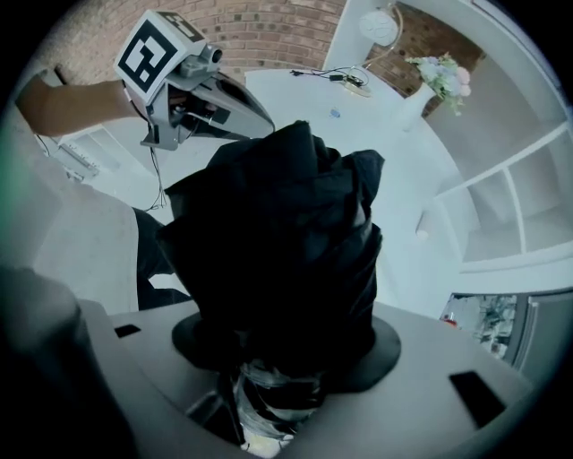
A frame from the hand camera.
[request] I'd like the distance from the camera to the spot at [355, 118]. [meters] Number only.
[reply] 0.308
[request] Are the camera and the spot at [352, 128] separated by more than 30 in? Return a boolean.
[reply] false
